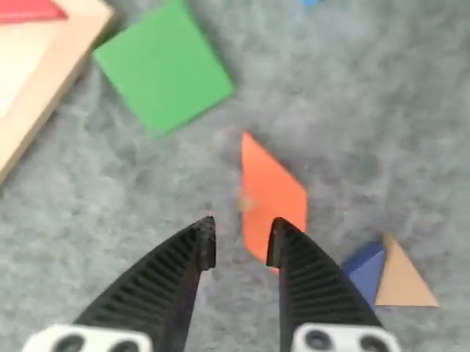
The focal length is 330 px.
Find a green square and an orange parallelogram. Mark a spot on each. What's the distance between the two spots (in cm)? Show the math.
Green square: pixel (160, 64), depth ≈ 11.5 cm
Orange parallelogram: pixel (273, 194), depth ≈ 13.5 cm
Gap across the image ≈ 6.2 cm
Depth gap = 13.5 - 11.5 = 2.0 cm
Total distance = sqrt(gap across the image^2 + depth gap^2) = sqrt(6.2^2 + 2.0^2) = 6.5 cm
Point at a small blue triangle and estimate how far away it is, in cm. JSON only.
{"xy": [363, 268], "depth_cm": 15.0}
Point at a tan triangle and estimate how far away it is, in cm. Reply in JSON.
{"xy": [402, 287], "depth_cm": 15.5}
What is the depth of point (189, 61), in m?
0.116
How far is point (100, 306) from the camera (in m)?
0.082
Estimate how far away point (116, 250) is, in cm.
14.5
